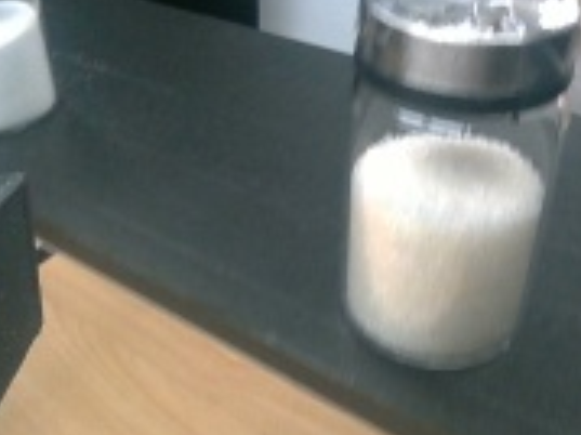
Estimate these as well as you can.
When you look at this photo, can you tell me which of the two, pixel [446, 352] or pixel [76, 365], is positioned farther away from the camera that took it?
Pixel [76, 365].
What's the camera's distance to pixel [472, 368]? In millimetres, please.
232 millimetres.
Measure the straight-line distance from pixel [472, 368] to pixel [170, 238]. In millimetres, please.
124 millimetres.
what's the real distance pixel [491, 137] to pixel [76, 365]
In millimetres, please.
416 millimetres.
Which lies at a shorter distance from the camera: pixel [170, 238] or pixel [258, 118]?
Pixel [170, 238].
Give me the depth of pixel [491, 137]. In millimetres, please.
194 millimetres.
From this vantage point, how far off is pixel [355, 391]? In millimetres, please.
228 millimetres.
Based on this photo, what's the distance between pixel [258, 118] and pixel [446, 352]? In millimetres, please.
172 millimetres.
